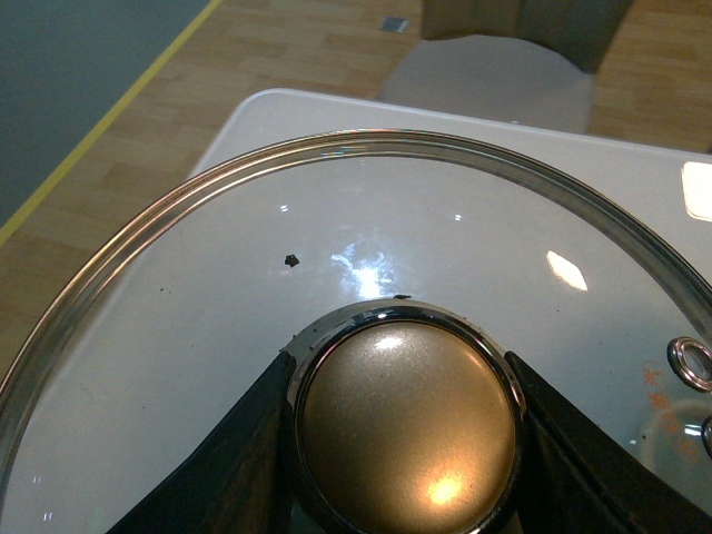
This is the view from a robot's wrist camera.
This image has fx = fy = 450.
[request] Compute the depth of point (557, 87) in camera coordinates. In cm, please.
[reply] 105.3
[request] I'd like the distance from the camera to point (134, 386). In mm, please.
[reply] 153
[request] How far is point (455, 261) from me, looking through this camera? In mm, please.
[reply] 174
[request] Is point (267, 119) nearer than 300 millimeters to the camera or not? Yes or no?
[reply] No.
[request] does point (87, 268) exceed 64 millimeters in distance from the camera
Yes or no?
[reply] Yes.
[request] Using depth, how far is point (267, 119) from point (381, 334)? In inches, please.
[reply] 21.2
